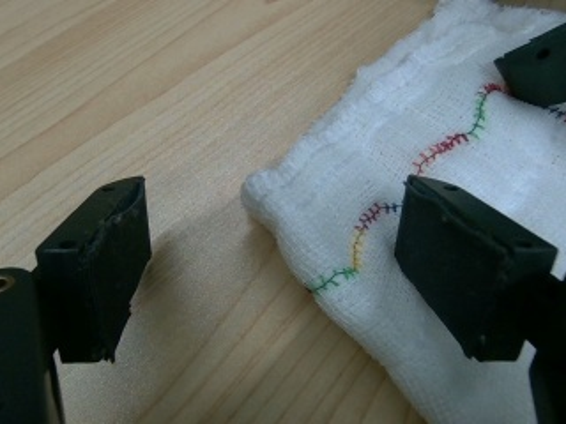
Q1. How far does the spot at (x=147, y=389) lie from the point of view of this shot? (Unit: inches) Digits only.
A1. 3.6

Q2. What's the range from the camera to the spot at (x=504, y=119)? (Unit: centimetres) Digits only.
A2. 11.3

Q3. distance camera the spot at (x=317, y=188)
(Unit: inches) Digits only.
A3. 3.9

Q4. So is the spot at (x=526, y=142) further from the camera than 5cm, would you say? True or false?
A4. True

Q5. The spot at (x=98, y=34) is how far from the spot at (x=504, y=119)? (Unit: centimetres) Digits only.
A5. 13.7

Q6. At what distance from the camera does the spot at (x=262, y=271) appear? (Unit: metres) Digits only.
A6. 0.105

